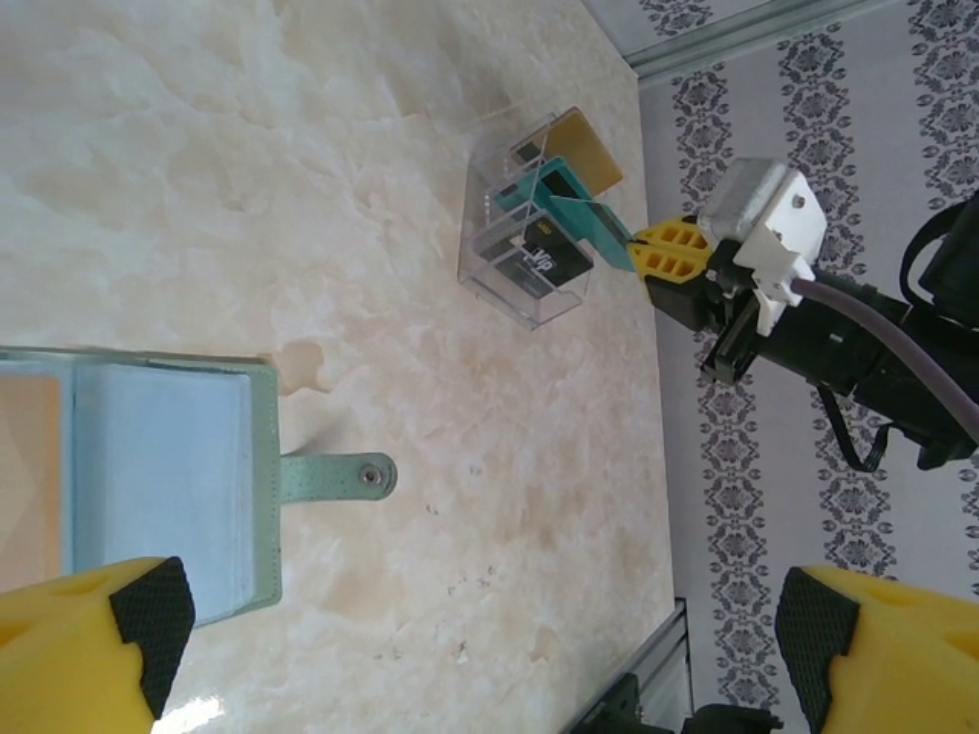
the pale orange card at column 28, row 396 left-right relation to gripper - left
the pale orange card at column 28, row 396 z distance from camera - 188 millimeters
